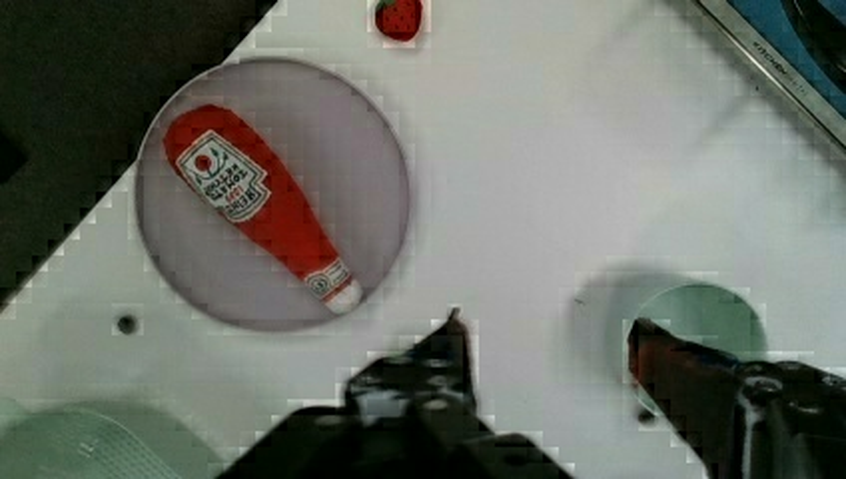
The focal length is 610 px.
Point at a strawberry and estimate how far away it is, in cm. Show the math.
Location: (396, 26)
Endpoints: (376, 20), (420, 20)
Span in the image = 420 - 376 = 44 px
Real span ≈ 4.2 cm
Depth = focal length * real span / span in the image = 610 * 4.2 / 44 = 58.2 cm
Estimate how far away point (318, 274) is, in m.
0.55
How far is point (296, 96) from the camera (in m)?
0.56
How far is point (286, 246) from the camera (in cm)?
54.1
